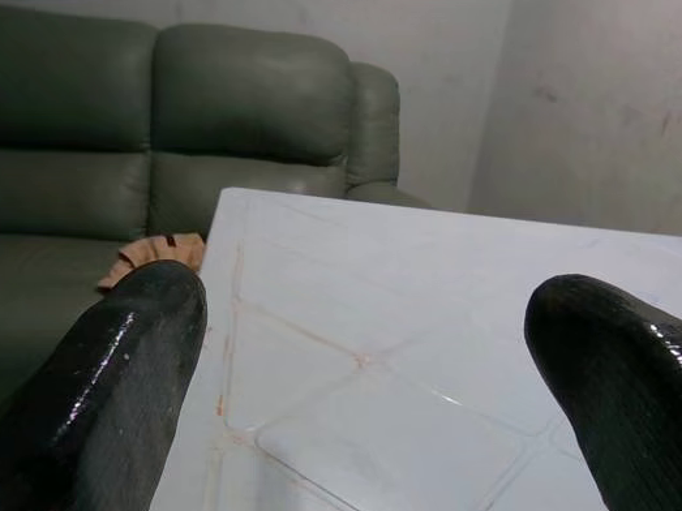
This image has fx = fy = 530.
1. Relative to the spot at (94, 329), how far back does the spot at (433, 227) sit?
672 mm.
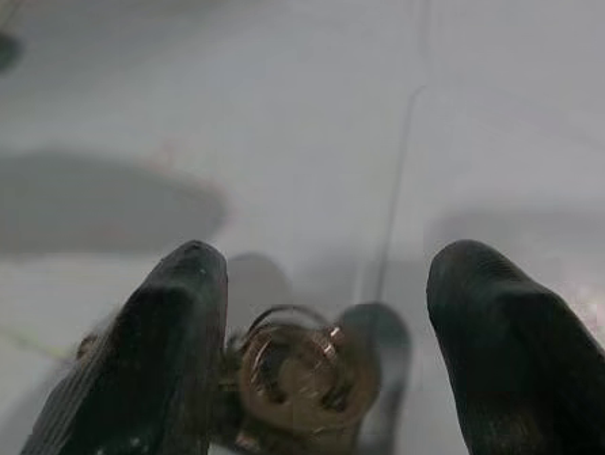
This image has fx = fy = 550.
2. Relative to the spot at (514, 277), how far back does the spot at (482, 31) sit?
65 mm.
